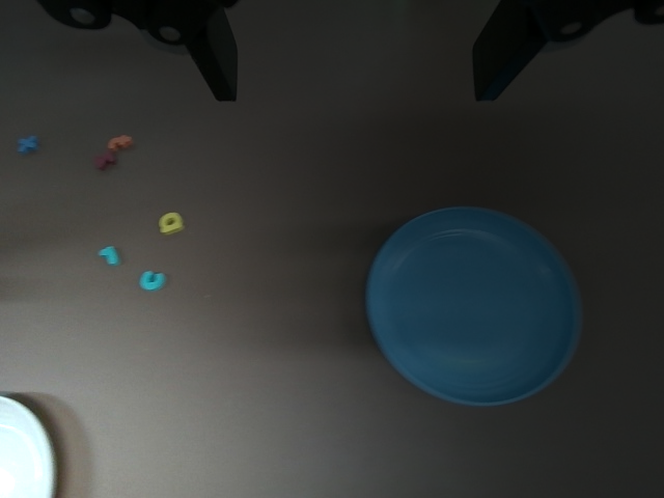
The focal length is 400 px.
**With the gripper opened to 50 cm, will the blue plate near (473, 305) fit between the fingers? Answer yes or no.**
yes

